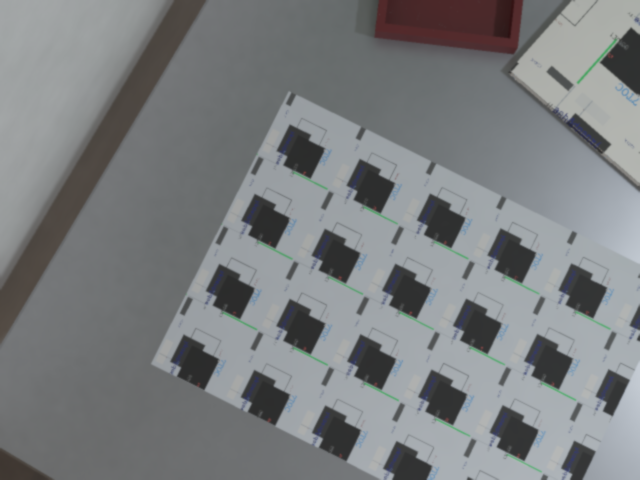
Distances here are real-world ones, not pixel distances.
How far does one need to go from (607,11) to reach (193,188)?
31.0 cm

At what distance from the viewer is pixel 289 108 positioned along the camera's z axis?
996 millimetres

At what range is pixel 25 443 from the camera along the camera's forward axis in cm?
97.7

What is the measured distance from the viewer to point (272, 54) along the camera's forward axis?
1.00m

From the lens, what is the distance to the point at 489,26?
1.00m

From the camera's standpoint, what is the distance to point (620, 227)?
3.246 ft

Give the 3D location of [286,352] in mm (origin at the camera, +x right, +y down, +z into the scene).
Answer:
(-23, 77, 982)

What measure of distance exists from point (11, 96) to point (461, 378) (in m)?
0.37

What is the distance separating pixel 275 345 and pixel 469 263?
0.473ft

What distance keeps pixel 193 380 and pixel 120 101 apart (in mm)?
219

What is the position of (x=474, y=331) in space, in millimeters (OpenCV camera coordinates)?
(105, 62, 983)

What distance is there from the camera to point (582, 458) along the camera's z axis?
97.6cm

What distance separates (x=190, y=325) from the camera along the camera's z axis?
983mm

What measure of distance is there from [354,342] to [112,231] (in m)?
0.18

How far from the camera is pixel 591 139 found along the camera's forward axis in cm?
98.4

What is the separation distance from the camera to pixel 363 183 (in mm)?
991

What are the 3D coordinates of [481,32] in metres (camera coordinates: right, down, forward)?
(0.112, -0.144, 0.997)

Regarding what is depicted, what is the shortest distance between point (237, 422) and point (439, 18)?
311 mm
